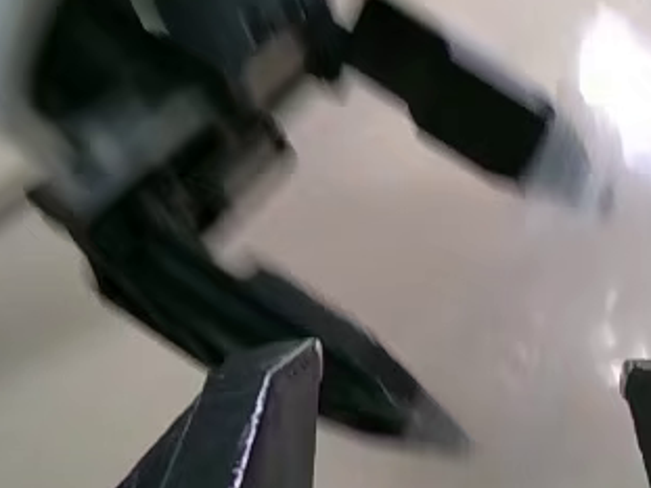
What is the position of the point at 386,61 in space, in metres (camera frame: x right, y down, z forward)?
(0.014, -0.041, 0.195)

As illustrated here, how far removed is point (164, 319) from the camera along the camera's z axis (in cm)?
16.0

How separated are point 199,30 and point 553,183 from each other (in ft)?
0.299

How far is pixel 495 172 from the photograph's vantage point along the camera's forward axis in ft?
0.647

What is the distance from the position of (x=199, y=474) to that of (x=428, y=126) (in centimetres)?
14.2

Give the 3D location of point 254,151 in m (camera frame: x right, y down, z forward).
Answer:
(-0.015, -0.020, 0.185)

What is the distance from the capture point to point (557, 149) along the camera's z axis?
0.642 ft

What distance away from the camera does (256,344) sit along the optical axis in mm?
154

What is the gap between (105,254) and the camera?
0.161 meters

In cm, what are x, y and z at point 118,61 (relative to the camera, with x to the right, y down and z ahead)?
(-3.9, -3.4, 16.6)

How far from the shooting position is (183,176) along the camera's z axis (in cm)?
17.1

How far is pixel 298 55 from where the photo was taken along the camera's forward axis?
0.181m

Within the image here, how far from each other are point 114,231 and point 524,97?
9.5 cm

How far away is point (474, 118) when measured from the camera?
19.4 cm

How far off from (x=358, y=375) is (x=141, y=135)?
6.2 centimetres

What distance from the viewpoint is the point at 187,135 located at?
0.549ft
